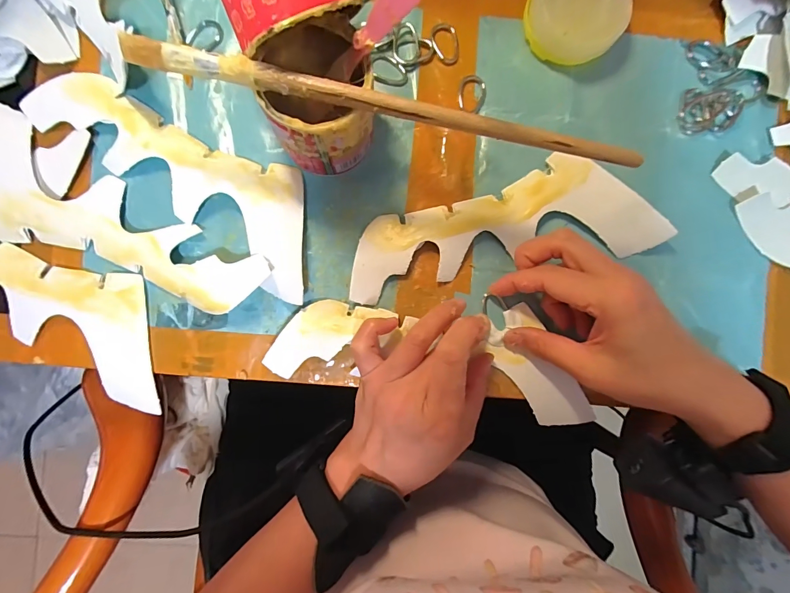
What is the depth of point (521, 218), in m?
0.251
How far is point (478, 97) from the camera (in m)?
0.262
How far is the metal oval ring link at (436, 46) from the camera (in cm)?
26.2
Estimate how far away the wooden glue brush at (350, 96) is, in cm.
18.4
